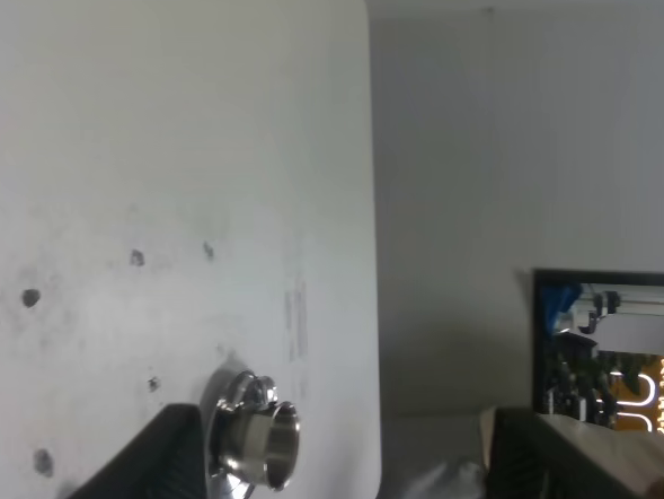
Question: In terms of depth, which comes first from the camera: the spot at <229, 428> or the spot at <426, 210>?
Answer: The spot at <229, 428>

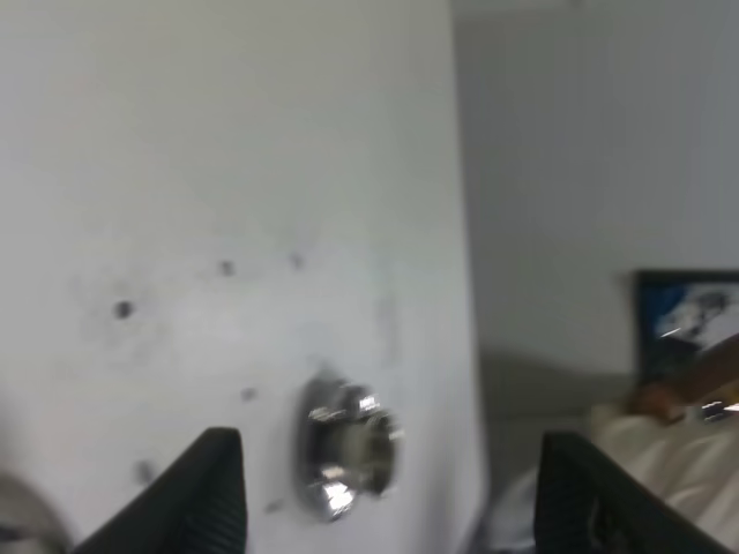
Question: In terms of depth, which comes first from the camera: the spot at <729, 196> or the spot at <296, 438>?
Answer: The spot at <296, 438>

